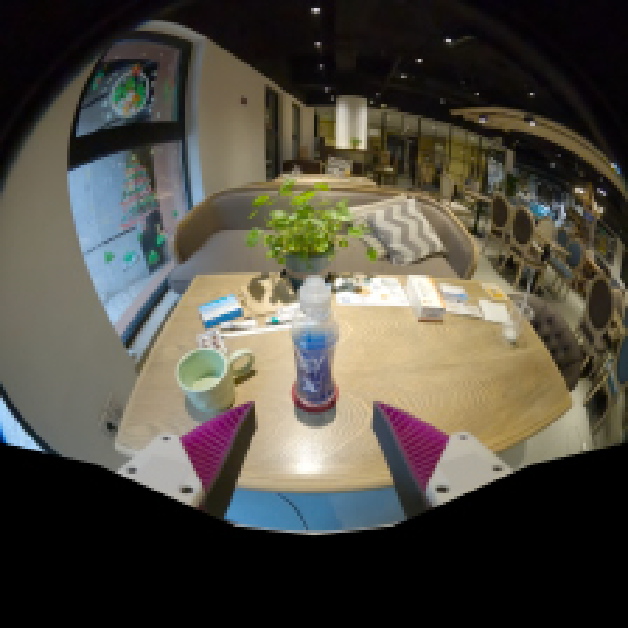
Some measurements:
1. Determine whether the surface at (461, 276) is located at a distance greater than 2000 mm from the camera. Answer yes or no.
No
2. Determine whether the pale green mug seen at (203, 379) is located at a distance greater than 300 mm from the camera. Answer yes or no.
Yes
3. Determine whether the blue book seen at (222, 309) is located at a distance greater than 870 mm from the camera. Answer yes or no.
No
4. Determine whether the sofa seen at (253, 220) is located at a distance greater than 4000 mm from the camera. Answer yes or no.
No
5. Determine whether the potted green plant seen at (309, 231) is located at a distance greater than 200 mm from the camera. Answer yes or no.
Yes
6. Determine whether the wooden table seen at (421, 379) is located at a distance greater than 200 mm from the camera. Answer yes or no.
Yes
